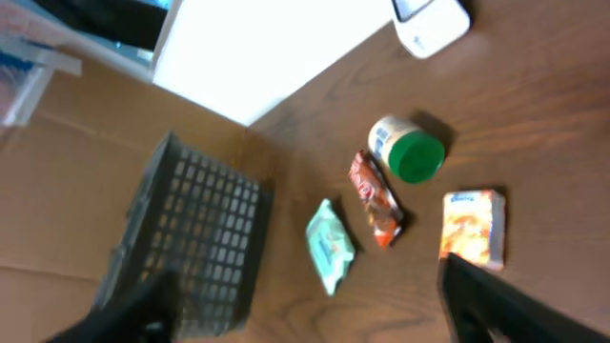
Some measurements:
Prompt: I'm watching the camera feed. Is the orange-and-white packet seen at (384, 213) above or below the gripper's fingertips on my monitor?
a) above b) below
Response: a

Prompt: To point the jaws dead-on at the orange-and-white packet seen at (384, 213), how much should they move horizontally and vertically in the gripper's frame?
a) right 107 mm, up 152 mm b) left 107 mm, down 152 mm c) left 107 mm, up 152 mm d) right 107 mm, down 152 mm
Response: d

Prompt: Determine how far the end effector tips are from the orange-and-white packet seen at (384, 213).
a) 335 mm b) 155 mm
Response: a

